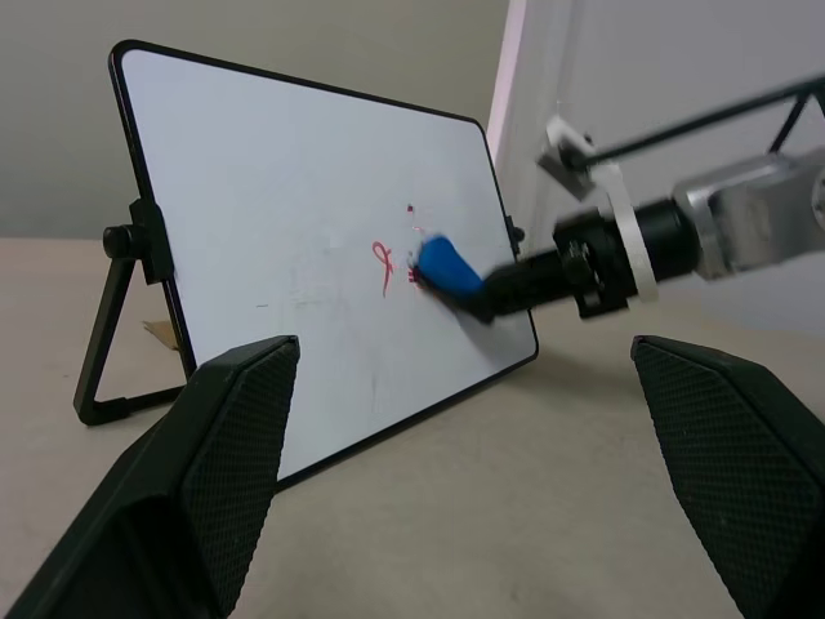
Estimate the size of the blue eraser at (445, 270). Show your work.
True size ≈ 4.4 cm
Endpoints: (424, 244), (467, 296)
Size in pixels = √((467 - 424)² + (296 - 244)²) = 67 px
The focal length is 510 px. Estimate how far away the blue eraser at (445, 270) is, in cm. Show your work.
Distance = focal length · true size / size in pixels = 510 · 4.4 / 67 = 33.5 cm
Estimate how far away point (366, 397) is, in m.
0.280
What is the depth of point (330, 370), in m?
0.268
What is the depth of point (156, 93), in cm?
23.2
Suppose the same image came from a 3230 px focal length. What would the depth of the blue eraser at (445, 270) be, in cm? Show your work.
Distance = focal length · true size / size in pixels = 3230 · 4.4 / 67 = 212.1 cm
